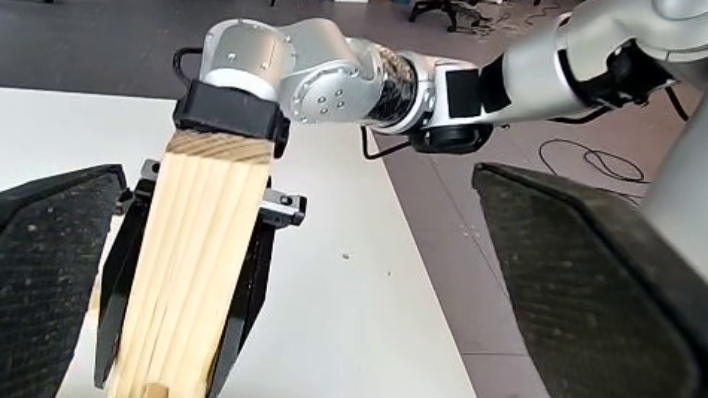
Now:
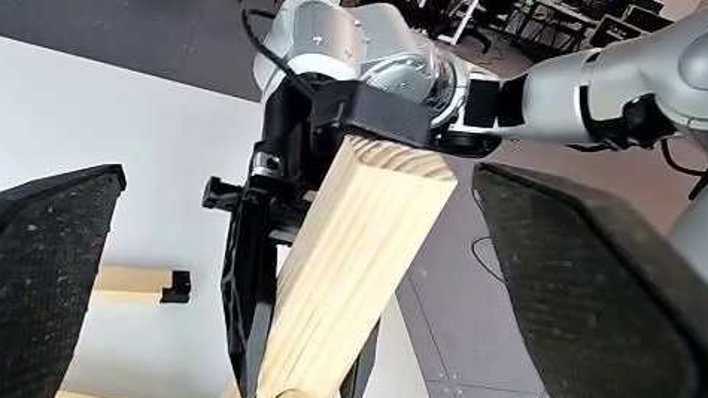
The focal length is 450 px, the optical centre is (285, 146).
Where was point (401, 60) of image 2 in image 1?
moved
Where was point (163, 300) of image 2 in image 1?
hidden
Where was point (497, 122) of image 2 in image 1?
moved
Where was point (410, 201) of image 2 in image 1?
moved
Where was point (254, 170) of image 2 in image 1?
moved
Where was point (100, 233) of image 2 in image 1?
on the gripper
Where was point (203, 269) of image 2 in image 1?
hidden
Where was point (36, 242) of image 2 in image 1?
on the gripper
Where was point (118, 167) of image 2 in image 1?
on the gripper
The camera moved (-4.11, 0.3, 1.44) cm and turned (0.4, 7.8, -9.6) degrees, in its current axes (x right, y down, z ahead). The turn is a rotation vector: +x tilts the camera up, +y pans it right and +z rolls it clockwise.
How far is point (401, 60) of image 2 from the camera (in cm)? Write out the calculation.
In image 1: it moved, so can't triangulate
Estimated depth ≈ 31.5 cm
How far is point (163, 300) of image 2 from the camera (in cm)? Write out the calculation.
In image 1: hidden, so can't triangulate
Estimated depth ≈ 33.8 cm
